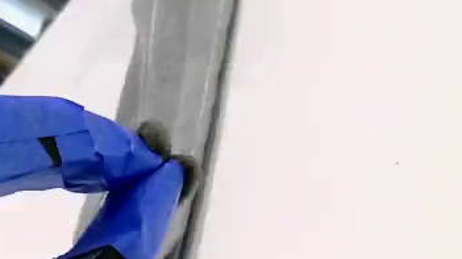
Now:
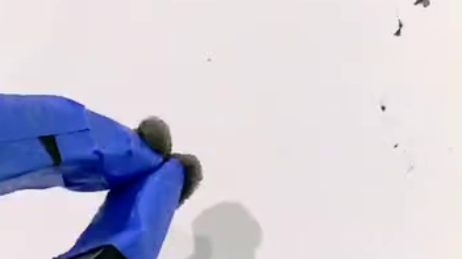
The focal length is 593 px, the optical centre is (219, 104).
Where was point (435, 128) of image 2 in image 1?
out of view
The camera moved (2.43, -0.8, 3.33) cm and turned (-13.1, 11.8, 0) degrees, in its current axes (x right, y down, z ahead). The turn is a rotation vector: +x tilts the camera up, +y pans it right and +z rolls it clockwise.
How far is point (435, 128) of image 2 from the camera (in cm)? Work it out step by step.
Match in image 1: out of view, so can't triangulate
Depth ≈ 13.5 cm
